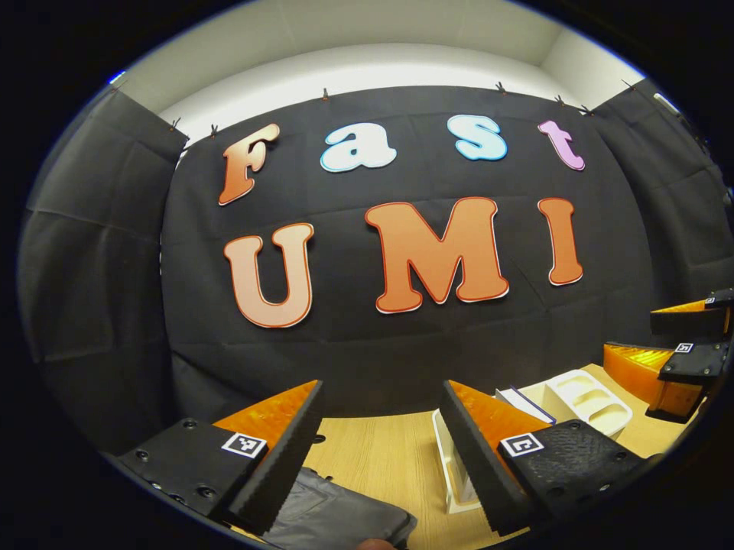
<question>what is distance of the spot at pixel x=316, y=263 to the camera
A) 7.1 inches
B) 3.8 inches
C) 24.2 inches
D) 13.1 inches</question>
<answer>C) 24.2 inches</answer>
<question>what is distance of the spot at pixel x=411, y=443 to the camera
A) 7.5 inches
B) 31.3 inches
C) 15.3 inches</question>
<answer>C) 15.3 inches</answer>
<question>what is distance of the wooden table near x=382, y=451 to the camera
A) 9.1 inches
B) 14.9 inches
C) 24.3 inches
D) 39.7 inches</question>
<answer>B) 14.9 inches</answer>
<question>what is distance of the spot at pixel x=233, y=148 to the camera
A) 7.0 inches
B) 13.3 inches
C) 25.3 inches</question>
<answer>C) 25.3 inches</answer>
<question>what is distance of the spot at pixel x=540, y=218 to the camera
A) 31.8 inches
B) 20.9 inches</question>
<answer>B) 20.9 inches</answer>
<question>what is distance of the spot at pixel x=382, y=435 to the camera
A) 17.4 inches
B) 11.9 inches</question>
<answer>A) 17.4 inches</answer>
